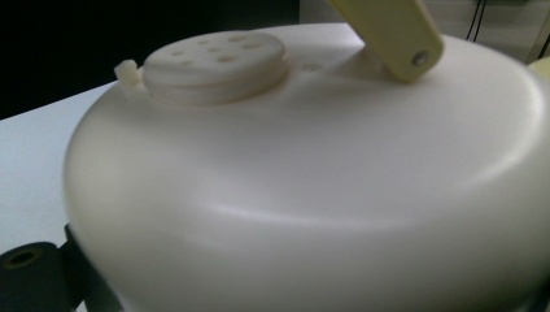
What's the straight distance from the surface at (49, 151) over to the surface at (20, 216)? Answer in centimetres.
8 centimeters

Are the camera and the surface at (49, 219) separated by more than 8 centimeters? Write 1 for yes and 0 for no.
1

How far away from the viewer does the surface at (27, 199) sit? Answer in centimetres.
20 centimeters

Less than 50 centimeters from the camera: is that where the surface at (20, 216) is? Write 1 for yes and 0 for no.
1

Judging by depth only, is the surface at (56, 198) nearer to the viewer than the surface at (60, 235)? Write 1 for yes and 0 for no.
0

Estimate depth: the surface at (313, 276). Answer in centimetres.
4 centimeters

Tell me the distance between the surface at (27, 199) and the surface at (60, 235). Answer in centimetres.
6 centimeters

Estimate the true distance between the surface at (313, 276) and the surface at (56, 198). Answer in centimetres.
23 centimeters

